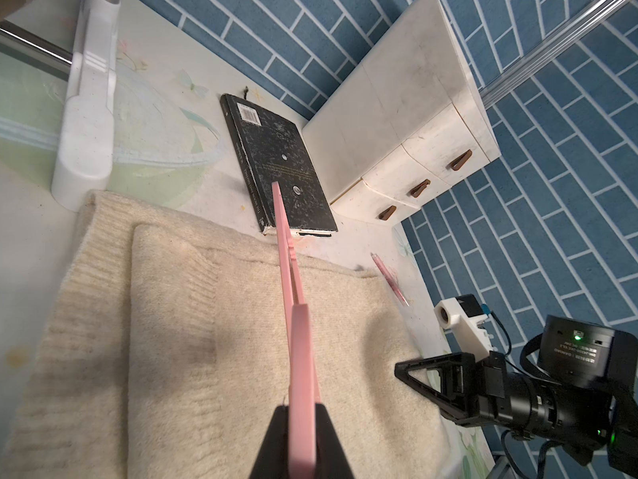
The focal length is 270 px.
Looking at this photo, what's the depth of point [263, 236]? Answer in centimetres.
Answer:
33.8 centimetres
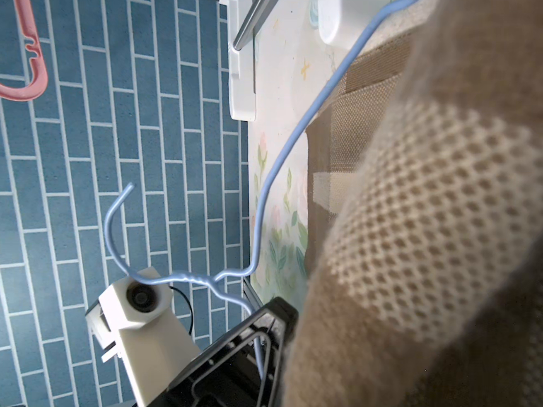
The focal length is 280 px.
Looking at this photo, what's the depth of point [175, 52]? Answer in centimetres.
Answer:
61.1 centimetres
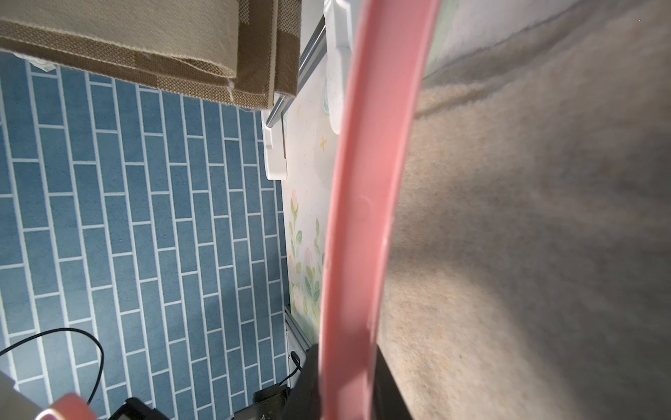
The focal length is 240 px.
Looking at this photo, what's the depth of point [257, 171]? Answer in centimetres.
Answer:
65.0 centimetres
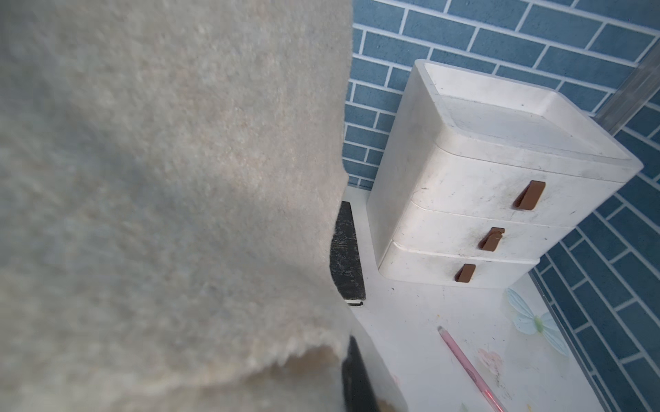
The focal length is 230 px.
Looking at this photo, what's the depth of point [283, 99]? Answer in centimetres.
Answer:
10.3 centimetres
